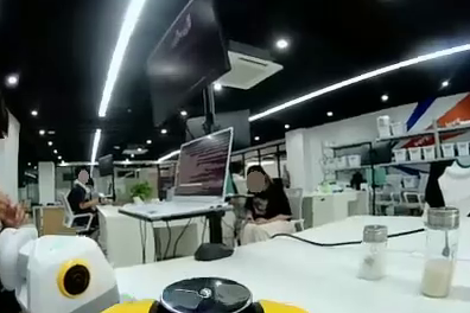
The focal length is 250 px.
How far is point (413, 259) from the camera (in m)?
0.369
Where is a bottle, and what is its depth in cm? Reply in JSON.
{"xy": [373, 234], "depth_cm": 33.5}
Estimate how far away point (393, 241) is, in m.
0.527
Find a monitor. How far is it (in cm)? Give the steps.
Pixel: (204, 157)
Endpoints: (198, 195), (207, 135)
Apparent size = √((207 - 198)² + (195 - 135)²) = 61 px
True size ≈ 21.9 cm
Distance from the camera = focal length × true size / apparent size = 250 × 21.9 / 61 = 89.8 cm
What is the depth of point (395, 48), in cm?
247.6
